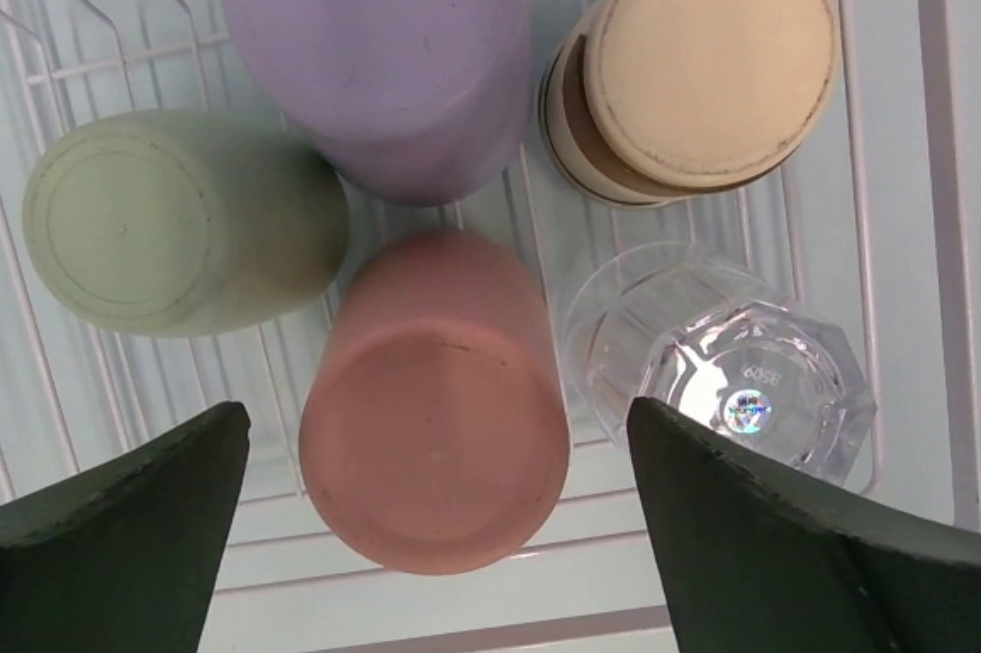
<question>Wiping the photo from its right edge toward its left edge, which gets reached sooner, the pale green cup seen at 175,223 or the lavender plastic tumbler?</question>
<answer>the lavender plastic tumbler</answer>
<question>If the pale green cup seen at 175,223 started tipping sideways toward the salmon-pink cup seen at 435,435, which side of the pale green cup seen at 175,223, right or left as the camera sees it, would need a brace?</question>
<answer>right</answer>
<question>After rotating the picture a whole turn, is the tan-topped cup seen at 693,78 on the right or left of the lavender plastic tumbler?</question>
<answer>right</answer>
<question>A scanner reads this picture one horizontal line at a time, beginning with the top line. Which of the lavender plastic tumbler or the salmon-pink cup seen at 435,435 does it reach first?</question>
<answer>the lavender plastic tumbler</answer>
